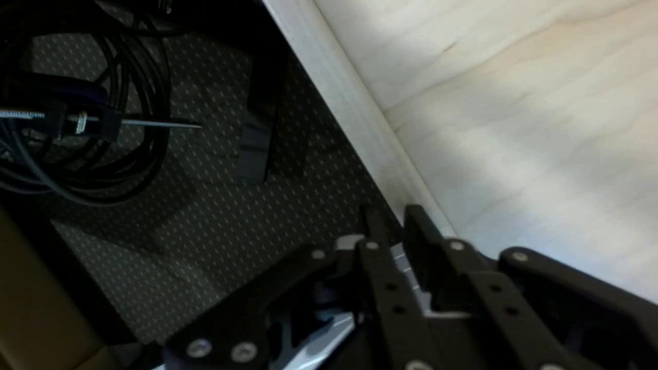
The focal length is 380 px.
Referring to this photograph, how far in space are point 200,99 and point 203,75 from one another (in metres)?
0.060

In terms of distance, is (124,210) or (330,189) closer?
(330,189)

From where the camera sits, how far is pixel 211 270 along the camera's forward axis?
1.076 meters

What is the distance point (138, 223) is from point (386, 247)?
112.1 centimetres

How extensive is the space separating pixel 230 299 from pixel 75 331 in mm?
1238

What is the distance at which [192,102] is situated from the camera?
959 mm

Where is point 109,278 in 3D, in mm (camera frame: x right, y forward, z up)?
(-677, 1156, -280)

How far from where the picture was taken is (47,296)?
1058 millimetres

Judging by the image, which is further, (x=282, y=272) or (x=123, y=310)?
(x=123, y=310)

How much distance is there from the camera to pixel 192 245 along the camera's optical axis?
1.070m

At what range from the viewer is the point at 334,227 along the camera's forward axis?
38.09 inches

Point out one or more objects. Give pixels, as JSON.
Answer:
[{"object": "pale rail", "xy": [360, 113]}]

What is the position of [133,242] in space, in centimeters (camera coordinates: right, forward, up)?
(-57.7, 110.7, -16.3)

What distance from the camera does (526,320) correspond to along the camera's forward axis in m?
0.086

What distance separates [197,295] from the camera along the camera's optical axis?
110.5 centimetres

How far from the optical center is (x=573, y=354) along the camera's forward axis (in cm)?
7.7

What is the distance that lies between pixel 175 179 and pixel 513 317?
105.5 cm
